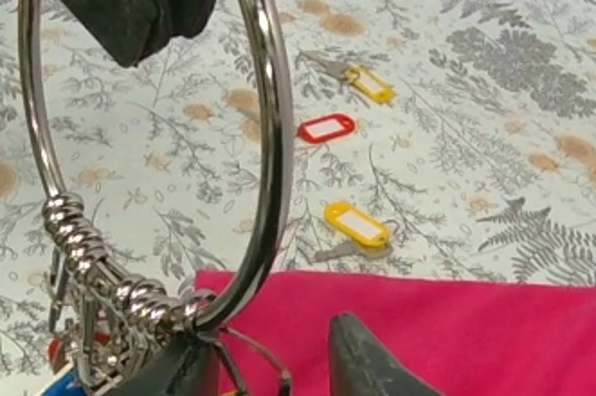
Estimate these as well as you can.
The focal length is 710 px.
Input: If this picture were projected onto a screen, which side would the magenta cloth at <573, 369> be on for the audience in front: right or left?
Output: right
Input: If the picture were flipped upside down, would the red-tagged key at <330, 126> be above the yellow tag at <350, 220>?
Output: no
